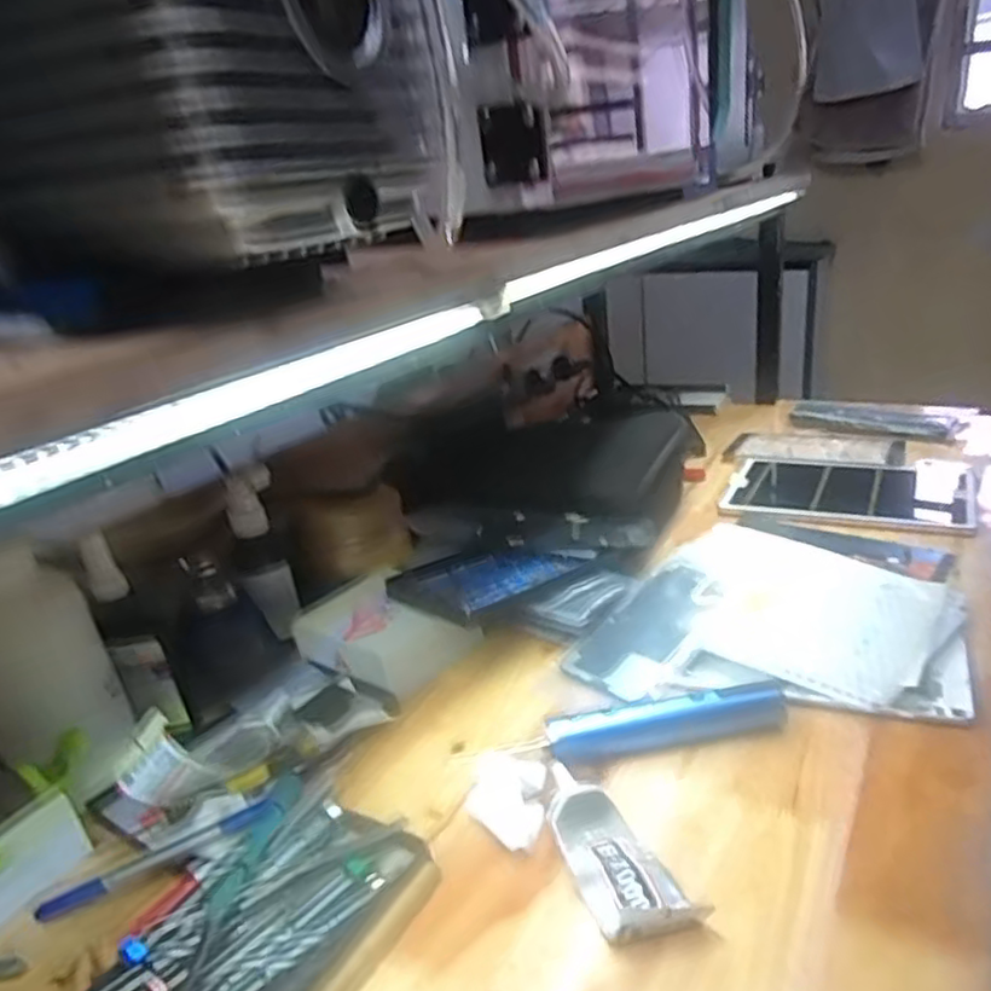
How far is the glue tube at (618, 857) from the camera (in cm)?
41.7
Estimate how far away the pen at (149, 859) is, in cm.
43.1
